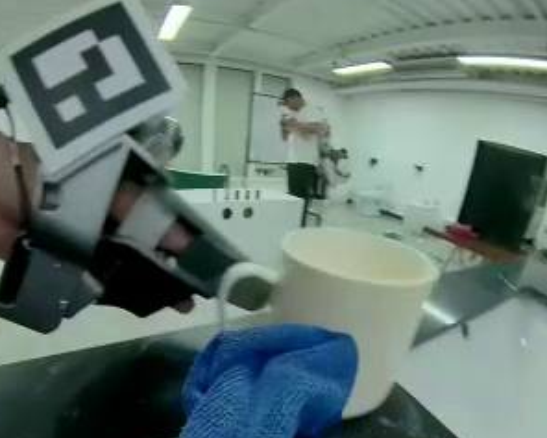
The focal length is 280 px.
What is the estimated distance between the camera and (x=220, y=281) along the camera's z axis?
5.58 inches

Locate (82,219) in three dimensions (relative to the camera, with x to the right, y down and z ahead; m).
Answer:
(-0.076, -0.004, 0.099)

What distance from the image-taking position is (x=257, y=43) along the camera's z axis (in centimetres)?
458.7

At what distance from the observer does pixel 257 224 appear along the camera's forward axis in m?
2.650

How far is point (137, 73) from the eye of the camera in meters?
0.103

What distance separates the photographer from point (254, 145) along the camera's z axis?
3.896m

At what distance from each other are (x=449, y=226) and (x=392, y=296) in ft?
5.094

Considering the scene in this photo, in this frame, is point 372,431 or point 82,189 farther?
point 372,431

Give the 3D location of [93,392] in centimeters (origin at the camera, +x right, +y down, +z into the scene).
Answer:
(-11.4, 10.2, 12.9)

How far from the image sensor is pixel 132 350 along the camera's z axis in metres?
0.172

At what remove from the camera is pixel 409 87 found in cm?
489.2

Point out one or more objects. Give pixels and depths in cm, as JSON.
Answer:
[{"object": "mug", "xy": [357, 307], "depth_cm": 11.6}, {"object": "marker cube", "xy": [91, 65], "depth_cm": 9.6}]

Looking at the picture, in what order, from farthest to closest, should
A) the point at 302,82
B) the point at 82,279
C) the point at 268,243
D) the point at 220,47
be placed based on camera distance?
1. the point at 302,82
2. the point at 220,47
3. the point at 268,243
4. the point at 82,279

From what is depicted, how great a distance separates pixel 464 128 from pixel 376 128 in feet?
6.052

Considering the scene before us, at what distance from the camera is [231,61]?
5.300 m

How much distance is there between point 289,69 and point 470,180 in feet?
16.818

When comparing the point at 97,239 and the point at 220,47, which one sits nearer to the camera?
the point at 97,239

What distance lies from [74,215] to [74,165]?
0.020 meters
